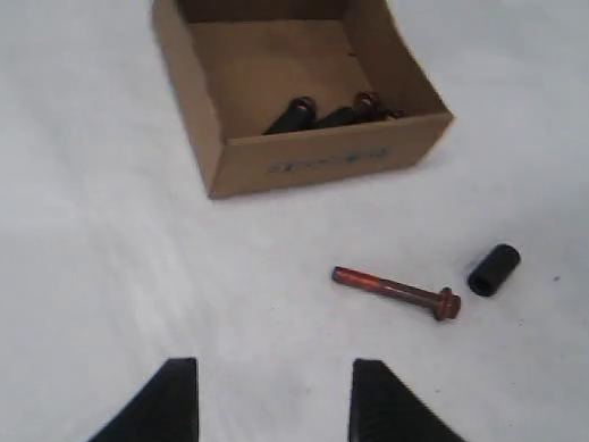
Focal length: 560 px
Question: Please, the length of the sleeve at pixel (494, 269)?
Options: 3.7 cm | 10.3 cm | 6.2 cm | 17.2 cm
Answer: 3.7 cm

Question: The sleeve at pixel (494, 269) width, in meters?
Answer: 0.018 m

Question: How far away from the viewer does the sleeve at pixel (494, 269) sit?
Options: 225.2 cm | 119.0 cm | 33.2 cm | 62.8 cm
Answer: 33.2 cm

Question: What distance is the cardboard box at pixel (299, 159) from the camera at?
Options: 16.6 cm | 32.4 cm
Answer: 32.4 cm

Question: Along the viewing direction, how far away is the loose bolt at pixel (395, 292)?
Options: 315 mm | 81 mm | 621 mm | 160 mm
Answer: 315 mm

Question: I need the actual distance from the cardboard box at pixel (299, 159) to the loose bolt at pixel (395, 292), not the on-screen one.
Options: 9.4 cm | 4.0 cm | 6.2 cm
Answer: 9.4 cm

